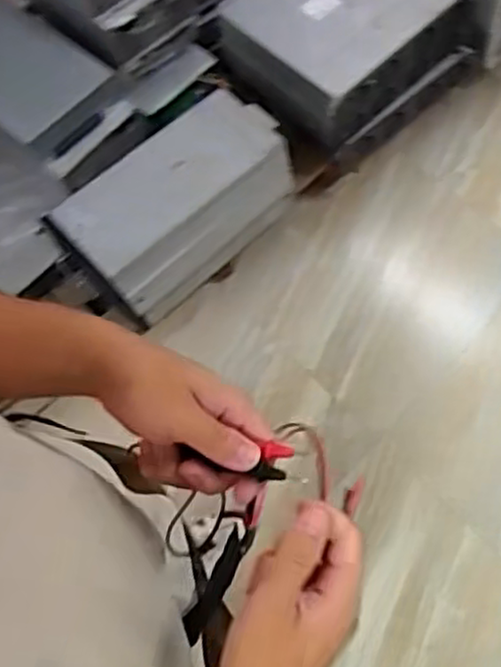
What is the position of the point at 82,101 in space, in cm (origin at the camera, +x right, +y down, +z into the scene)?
(-32.5, -46.6, 141.9)

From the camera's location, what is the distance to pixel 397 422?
157.7 cm

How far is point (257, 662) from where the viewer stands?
1.320ft

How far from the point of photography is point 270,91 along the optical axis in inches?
62.10

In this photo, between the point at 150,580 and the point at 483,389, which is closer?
the point at 150,580

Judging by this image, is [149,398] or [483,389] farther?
[483,389]

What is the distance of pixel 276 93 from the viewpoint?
1567 millimetres

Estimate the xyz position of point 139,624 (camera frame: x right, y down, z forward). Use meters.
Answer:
(-0.064, 0.176, 0.462)

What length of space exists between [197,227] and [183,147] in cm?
17.3

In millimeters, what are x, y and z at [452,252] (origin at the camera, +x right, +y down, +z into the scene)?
(520, -209, 1717)

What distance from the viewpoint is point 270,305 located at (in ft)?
5.608

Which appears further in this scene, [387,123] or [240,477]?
[387,123]

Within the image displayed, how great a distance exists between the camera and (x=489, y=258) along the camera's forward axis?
1695 mm

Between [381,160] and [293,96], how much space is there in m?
0.347

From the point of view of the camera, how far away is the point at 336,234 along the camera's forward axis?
1749mm

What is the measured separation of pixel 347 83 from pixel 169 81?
1.516 feet

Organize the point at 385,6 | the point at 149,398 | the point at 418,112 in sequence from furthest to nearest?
the point at 418,112
the point at 385,6
the point at 149,398

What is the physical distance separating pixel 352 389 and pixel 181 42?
920 millimetres

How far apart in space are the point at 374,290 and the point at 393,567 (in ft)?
2.097

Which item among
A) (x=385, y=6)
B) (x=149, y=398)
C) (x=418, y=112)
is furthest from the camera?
(x=418, y=112)

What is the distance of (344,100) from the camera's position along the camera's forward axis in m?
1.453

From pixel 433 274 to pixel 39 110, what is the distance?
3.162ft

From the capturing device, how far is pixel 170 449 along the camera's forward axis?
1.588 ft
